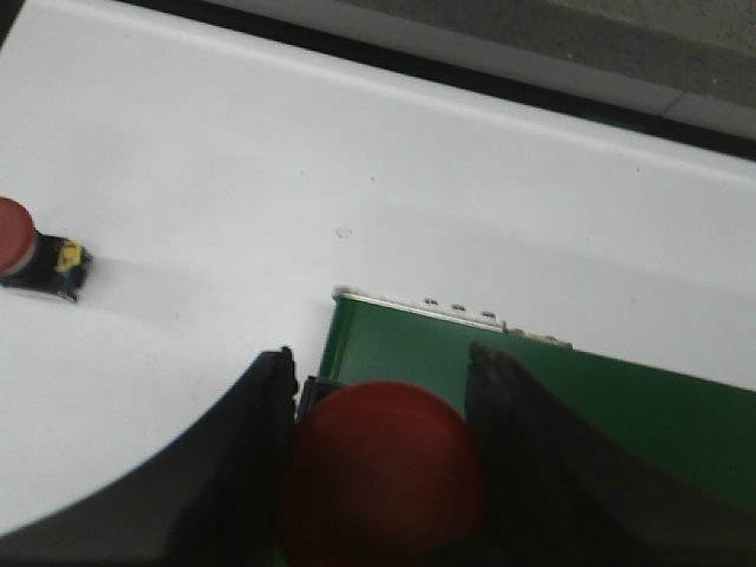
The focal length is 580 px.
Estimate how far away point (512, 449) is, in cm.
8.5
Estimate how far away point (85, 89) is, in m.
0.355
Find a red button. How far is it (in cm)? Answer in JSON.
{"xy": [25, 248], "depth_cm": 25.3}
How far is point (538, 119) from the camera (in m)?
0.386
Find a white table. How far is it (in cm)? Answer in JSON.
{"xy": [354, 152], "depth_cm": 36.4}
